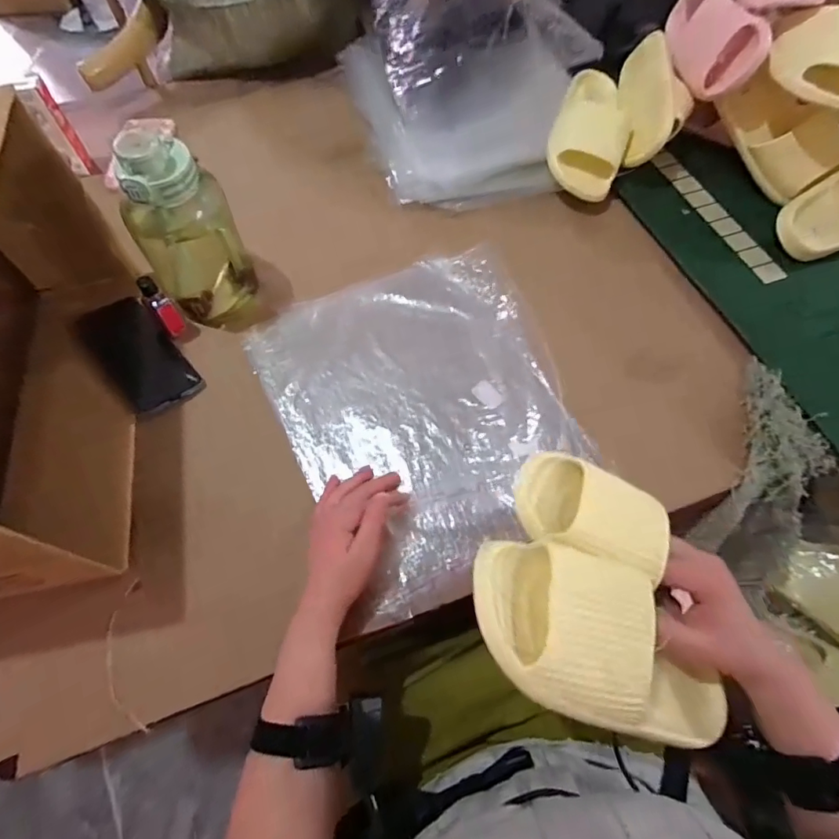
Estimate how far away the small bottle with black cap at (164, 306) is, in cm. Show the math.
Edges: (140, 276), (183, 334)
Physical span: about 8.7 cm
Span in the image = sqrt((183 - 140)^2 + (334 - 276)^2) = 72 px
Focal length: about 500 px
Distance from the camera = focal length * physical span / span in the image = 500 * 8.7 / 72 = 60.4 cm
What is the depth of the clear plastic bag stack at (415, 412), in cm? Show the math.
Edges: (349, 286), (470, 594)
Physical span: about 39.3 cm
Span in the image = sqrt((470 - 349)^2 + (594 - 286)^2) = 331 px
Distance from the camera = focal length * physical span / span in the image = 500 * 39.3 / 331 = 59.4 cm
